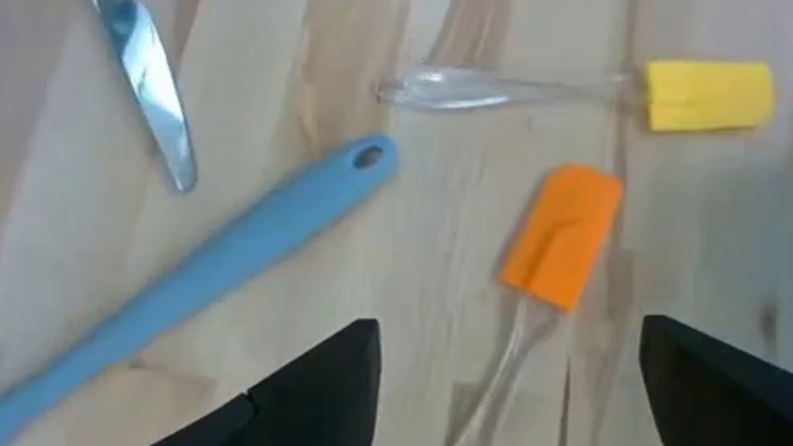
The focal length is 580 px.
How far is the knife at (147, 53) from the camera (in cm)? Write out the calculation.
Actual span: about 1.7 cm
Opposite edges: (122, 64), (162, 47)
Span in the image = sqrt((162 - 122)^2 + (64 - 47)^2) = 43 px
Distance from the camera = focal length * actual span / span in the image = 580 * 1.7 / 43 = 22.9 cm
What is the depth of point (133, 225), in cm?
22.0
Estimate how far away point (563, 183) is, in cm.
23.9
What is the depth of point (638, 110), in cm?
25.3
